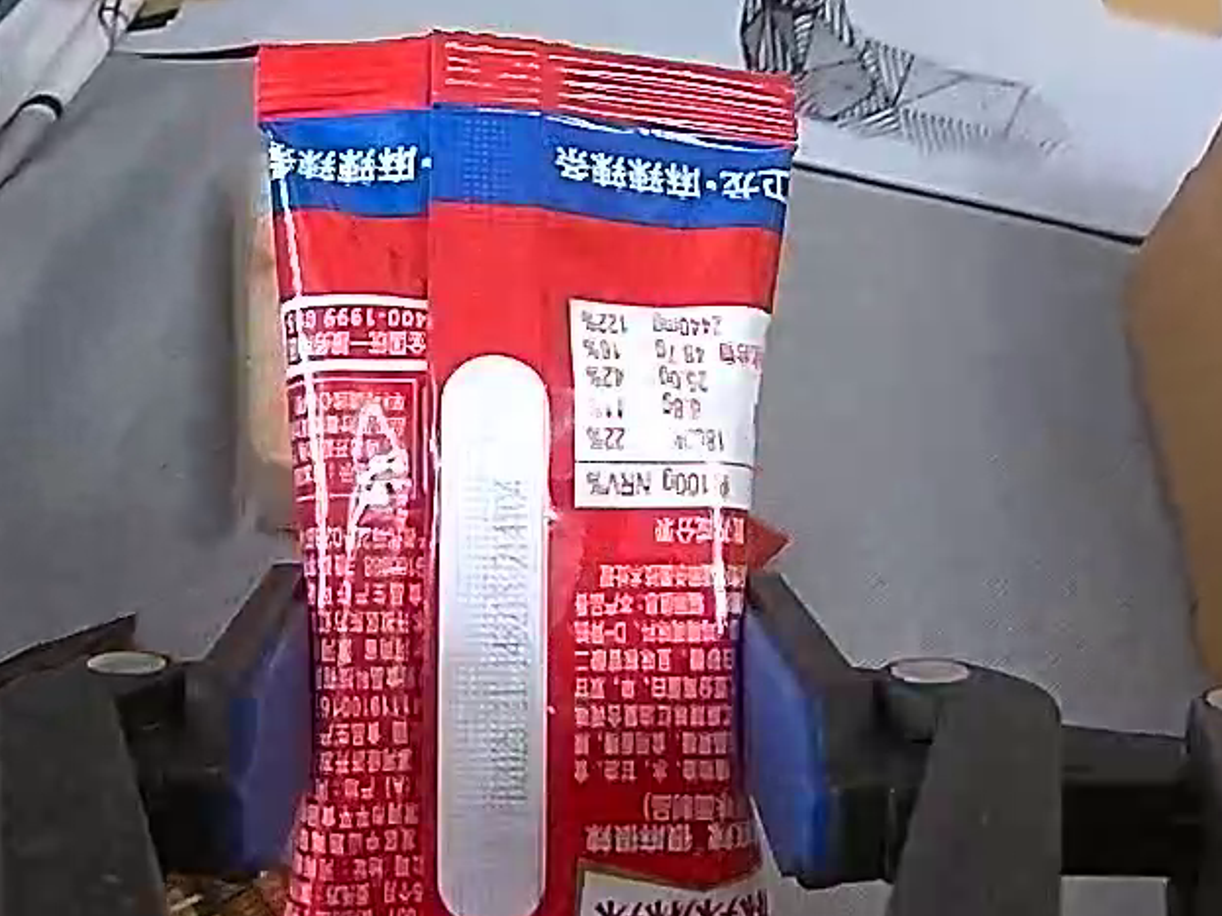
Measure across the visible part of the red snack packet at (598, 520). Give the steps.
Physical size ≈ 3.2 cm
Edges: (434, 518), (754, 523)
Size in pixels = √((754 − 434)² + (523 − 518)²) = 320 px
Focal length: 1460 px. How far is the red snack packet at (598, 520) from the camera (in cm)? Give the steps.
Distance = focal length × physical size ÷ size in pixels = 1460 × 3.2 ÷ 320 = 14.6 cm
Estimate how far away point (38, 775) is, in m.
0.083
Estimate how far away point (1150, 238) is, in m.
0.438
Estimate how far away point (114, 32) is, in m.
0.456
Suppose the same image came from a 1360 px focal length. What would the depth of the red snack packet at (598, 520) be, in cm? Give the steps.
Distance = focal length × physical size ÷ size in pixels = 1360 × 3.2 ÷ 320 = 13.6 cm
